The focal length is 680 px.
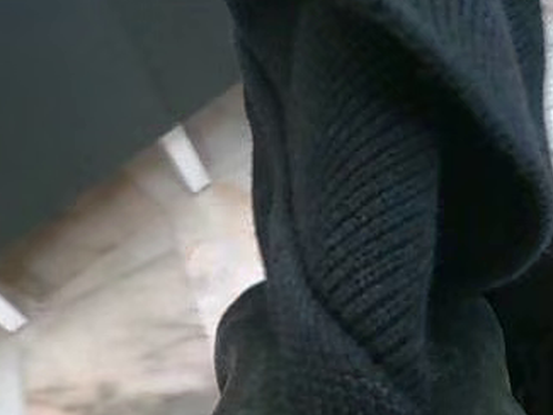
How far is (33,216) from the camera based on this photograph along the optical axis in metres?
0.91

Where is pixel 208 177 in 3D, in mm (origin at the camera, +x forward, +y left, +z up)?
(1132, 113, 45)

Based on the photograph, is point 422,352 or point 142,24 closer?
point 422,352

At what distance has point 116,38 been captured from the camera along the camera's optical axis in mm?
855

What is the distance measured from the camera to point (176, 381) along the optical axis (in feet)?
3.04

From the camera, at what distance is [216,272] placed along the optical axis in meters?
1.03

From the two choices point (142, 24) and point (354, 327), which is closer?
point (354, 327)

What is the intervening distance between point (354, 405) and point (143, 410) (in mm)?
920

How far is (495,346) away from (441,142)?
0.94 inches

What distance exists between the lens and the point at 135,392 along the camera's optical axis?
0.94 metres

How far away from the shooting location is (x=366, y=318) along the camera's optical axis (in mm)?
58

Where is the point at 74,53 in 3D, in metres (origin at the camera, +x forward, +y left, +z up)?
(0.837, 0.241, 0.179)

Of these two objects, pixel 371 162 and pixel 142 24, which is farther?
pixel 142 24

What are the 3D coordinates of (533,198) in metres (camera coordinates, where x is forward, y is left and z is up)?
(0.065, -0.024, 0.001)

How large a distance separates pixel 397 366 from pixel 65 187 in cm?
90.2

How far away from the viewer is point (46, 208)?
2.996 feet

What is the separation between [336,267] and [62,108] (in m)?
0.86

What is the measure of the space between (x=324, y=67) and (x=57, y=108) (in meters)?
0.85

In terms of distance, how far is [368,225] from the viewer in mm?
59

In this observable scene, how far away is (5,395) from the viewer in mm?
1012
